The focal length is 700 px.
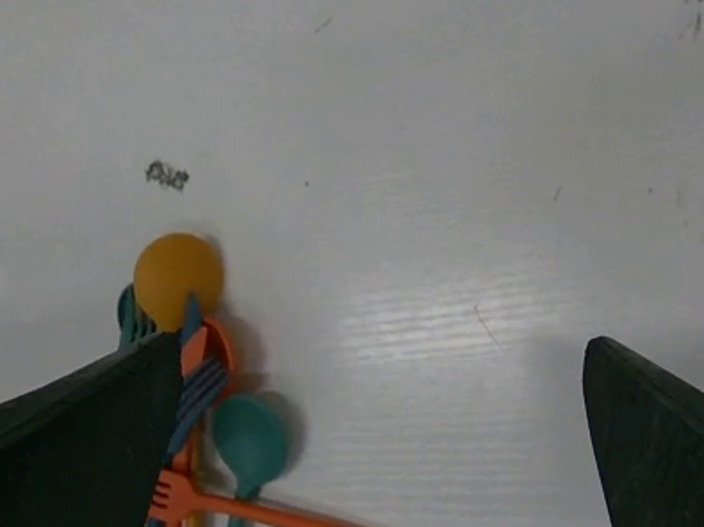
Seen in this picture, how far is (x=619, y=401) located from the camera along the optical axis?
121mm

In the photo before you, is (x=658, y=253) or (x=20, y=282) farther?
(x=20, y=282)

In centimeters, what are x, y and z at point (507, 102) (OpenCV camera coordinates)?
(6.6, -6.8, 29.3)

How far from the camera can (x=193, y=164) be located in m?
0.368

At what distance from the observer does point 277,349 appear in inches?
13.18

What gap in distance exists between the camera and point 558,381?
0.896ft

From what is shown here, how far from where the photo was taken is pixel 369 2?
12.91 inches

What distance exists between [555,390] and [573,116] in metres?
0.111

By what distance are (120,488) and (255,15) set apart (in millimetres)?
287

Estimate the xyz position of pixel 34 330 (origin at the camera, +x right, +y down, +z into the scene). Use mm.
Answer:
(-180, 38, 411)

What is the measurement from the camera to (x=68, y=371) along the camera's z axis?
39.6 cm

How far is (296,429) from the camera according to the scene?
12.85 inches

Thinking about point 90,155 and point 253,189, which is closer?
point 253,189

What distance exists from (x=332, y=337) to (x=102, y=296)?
0.472ft

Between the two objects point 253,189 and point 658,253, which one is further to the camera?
point 253,189

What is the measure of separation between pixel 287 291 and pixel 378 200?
0.204ft

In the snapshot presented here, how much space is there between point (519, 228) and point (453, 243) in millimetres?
29

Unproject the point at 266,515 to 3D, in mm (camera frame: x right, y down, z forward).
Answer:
(-38, 113, 317)

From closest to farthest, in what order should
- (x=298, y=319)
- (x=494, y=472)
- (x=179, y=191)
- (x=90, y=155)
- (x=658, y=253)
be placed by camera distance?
(x=658, y=253)
(x=494, y=472)
(x=298, y=319)
(x=179, y=191)
(x=90, y=155)

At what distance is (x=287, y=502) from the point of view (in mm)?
326

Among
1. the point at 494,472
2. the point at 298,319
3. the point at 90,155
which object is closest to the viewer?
the point at 494,472

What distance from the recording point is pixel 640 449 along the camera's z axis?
0.356ft

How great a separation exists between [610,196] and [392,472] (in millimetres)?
148
